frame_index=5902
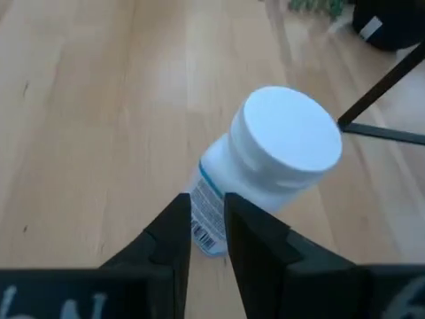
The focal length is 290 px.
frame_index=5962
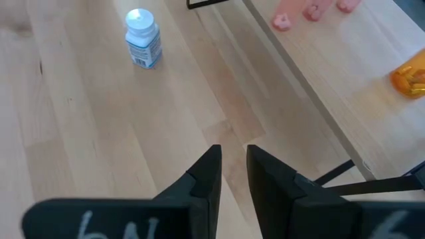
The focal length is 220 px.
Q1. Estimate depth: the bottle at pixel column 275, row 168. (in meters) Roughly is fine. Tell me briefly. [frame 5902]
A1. 0.10 metres, roughly.

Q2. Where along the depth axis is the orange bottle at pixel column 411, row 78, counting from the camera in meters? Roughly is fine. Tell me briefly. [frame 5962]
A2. Its depth is about 0.22 metres.

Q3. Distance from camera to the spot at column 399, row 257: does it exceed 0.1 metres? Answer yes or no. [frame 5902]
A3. Yes.

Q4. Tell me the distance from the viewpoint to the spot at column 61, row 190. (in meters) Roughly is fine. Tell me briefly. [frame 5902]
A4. Its depth is about 0.15 metres.

